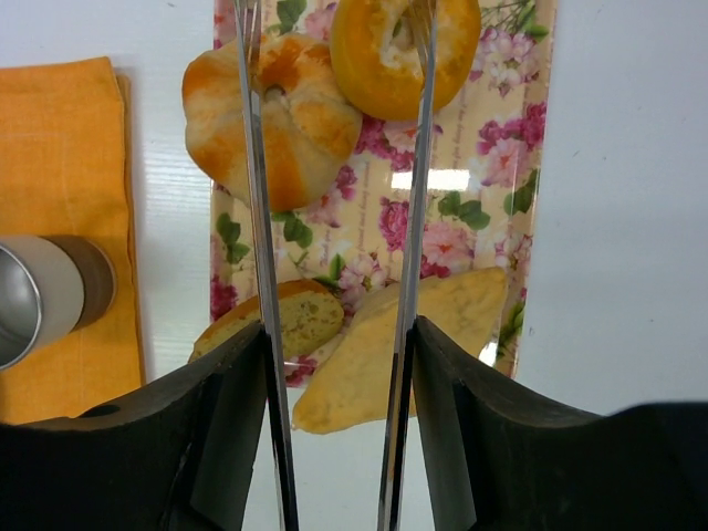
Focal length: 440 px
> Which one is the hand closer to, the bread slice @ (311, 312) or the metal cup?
The bread slice
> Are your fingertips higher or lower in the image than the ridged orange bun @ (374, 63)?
Lower
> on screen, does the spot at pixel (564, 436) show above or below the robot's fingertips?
Below
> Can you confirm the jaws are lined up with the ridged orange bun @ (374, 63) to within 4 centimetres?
Yes
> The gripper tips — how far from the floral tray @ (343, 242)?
Roughly 15.6 centimetres
